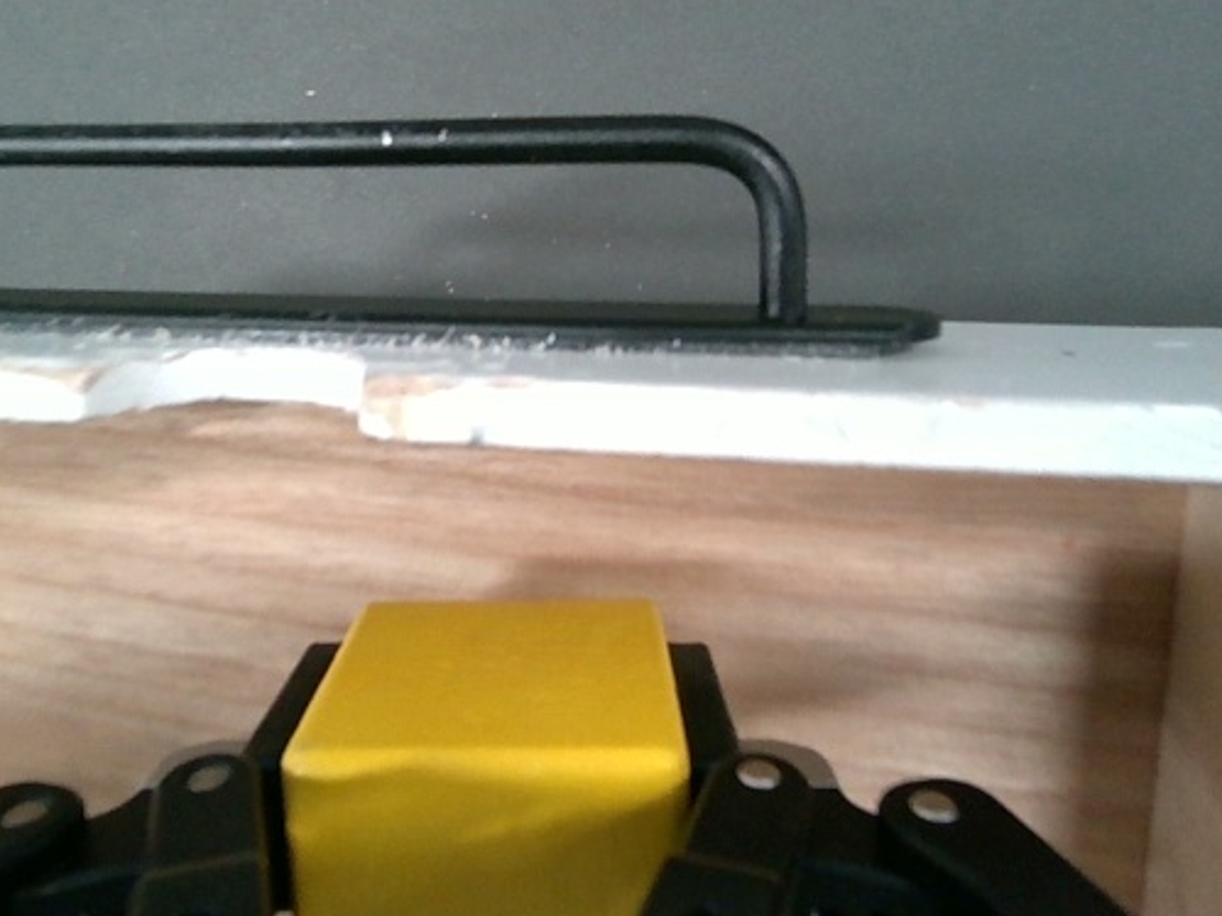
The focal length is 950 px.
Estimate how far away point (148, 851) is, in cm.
10.2
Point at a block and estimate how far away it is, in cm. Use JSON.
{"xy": [486, 765], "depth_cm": 11.3}
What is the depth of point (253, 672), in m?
0.211
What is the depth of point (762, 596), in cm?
19.3
